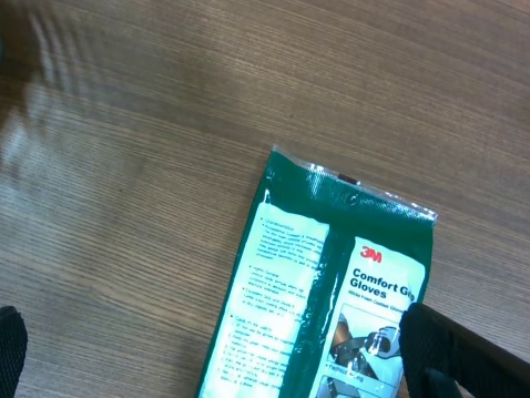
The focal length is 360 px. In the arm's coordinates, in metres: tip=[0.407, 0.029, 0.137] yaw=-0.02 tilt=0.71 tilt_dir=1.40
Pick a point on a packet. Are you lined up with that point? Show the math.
Packet: pixel (332, 268)
Going straight down, the gripper lands at: (184, 303)
Offset right in the image ≈ 0.098 m
Offset up in the image ≈ 0.023 m
Image right, in the arm's axes = (cos(yaw), sin(yaw)) = (cos(-0.02), sin(-0.02)) = (1.000, -0.020)
Image up, in the arm's axes = (-sin(yaw), cos(yaw)) = (0.020, 1.000)
Move = offset right * image right + offset up * image up = 0.098 * (1.000, -0.020) + 0.023 * (0.020, 1.000) = (0.098, 0.021) m
Target = tip + move = (0.407, 0.029) + (0.098, 0.021) = (0.505, 0.050) m
Length of the move = sqrt(0.098^2 + 0.021^2) = 0.100 m
Lined up (within 0.02 m)? 0.100 >= 0.02, so no
